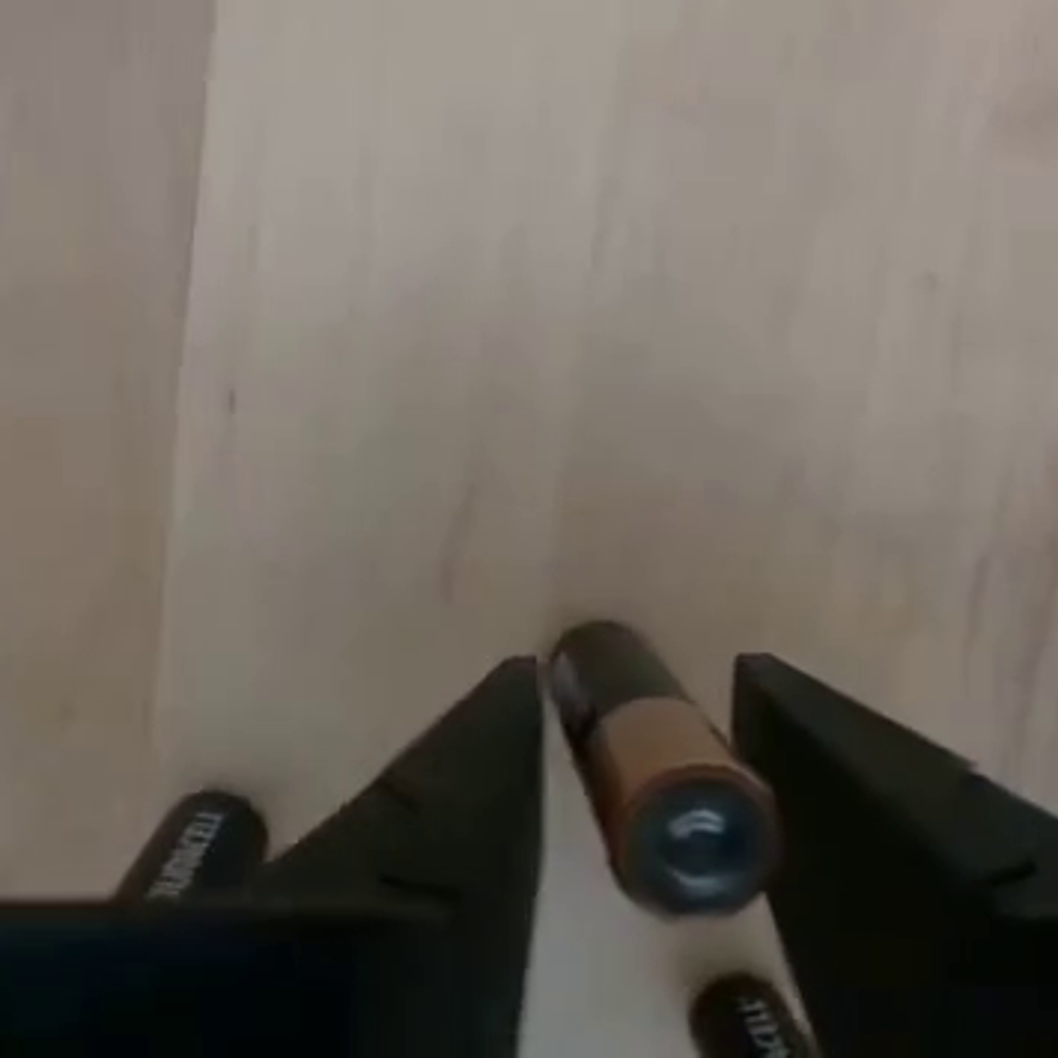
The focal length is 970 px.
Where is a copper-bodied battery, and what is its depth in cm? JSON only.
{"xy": [686, 806], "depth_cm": 7.3}
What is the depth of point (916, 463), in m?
0.12
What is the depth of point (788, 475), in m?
0.11
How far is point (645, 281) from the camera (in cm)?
10.9
